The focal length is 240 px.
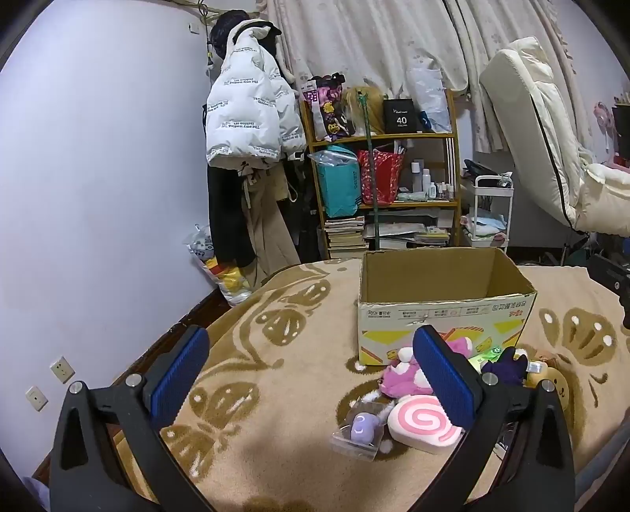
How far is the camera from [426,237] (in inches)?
43.43

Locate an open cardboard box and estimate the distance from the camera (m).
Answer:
[445, 315], 0.245 m

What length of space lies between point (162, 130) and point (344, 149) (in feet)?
2.938

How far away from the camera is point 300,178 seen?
4.166ft

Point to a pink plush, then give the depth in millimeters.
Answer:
(398, 376), 246 millimeters

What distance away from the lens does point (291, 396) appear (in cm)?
28.8

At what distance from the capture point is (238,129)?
729 millimetres

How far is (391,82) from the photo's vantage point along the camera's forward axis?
91.6 centimetres

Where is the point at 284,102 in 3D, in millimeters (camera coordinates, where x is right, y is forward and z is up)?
(-114, 862, 642)

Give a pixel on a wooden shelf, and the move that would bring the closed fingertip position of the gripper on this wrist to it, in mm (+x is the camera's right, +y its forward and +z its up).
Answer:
(413, 204), offset (474, 915, 278)

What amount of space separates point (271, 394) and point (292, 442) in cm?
8.2

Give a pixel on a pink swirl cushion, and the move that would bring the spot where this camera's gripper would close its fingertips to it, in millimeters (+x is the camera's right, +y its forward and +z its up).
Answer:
[421, 423], offset (109, 49, -129)

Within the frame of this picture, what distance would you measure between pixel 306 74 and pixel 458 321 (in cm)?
134.7

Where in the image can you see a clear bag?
(360, 429)

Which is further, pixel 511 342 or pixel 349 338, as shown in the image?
pixel 349 338

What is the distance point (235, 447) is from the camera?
0.218 metres

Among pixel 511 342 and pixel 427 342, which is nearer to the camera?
pixel 427 342

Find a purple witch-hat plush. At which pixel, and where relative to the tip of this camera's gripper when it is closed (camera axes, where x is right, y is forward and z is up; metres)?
[506,364], offset (0.205, 0.044, -0.079)

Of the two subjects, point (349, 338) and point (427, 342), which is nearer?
point (427, 342)

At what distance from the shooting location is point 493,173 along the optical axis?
0.747m

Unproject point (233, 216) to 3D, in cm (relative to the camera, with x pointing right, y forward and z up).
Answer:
(-34.5, 102.3, 17.8)

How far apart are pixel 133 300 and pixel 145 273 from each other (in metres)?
0.133

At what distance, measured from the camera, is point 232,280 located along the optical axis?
115.7 cm
